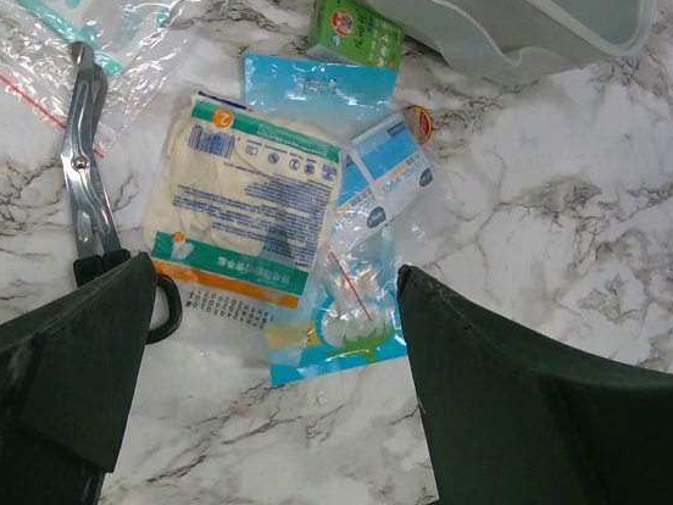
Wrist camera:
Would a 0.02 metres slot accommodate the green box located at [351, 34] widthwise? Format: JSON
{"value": false}
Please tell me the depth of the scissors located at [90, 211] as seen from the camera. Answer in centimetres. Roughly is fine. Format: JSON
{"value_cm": 22}
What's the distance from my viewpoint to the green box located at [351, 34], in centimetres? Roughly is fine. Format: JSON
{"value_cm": 27}
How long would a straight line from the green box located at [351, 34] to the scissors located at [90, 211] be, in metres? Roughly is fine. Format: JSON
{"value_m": 0.17}
